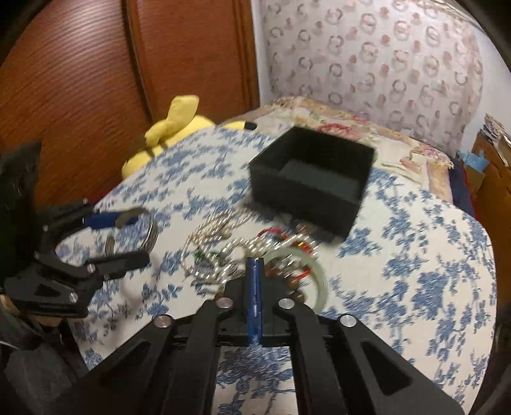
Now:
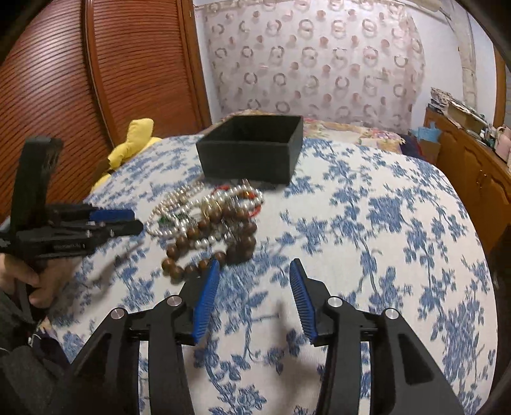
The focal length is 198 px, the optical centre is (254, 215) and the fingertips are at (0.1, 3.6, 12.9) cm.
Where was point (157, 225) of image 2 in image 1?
[193, 259]
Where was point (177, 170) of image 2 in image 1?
[220, 181]
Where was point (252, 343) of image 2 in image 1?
[273, 408]
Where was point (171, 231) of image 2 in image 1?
[208, 274]
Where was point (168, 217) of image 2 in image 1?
[205, 252]
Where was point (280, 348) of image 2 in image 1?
out of view
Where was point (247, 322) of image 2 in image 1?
[273, 391]
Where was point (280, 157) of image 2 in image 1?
[346, 207]
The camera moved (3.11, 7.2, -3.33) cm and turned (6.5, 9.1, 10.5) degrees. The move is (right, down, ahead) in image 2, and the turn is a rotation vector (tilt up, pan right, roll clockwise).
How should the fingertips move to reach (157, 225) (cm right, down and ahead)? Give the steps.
Match in image 1: (193, 259)
Lens distortion: small
With the camera's turn undone = (193, 259) rotated by (-6.5, -9.1, -10.5) degrees = (166, 302)
Shift in y = 302 - 225 = 77 px
Pixels from centre = 302 - 215 = 87 px
Depth = (focal length · move down - pixels from centre · move ahead) / shift = (198 · 7.2 - 87 · (-3.33)) / 77 = (1425.6 - (-289.71)) / 77 = 1715.31 / 77 = 22.3 cm
Right of the camera ≈ -12.0 cm
Down from the camera ≈ 1.2 cm
From the fingertips = (right, down, depth) - fingertips = (-12.0, 1.2, 22.3) - (0.1, 3.6, 12.9) = (-12.1, -2.4, 9.4) cm
Between the fingers? no
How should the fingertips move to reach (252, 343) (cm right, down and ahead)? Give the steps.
Match in image 1: (273, 408)
Lens distortion: too large to triangulate
Depth ≈ 11.8 cm
Right of the camera ≈ -0.1 cm
Down from the camera ≈ 9.0 cm
From the fingertips = (right, down, depth) - fingertips = (-0.1, 9.0, 11.8) - (0.1, 3.6, 12.9) = (-0.2, 5.4, -1.1) cm
Between the fingers? no
